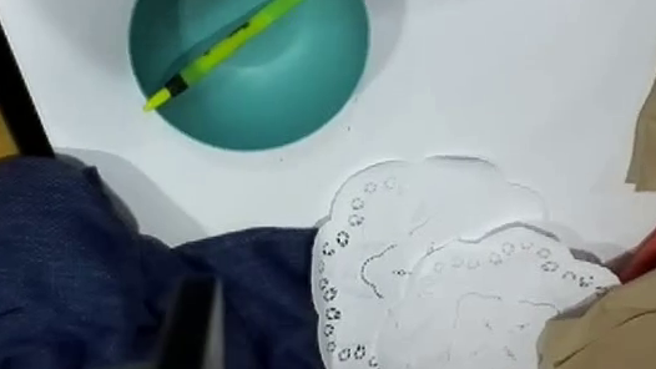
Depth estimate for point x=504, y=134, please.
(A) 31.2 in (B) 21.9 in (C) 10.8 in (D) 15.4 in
(A)
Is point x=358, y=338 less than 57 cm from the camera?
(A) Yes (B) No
(B)
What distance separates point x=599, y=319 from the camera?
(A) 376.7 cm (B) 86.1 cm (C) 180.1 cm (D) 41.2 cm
(B)
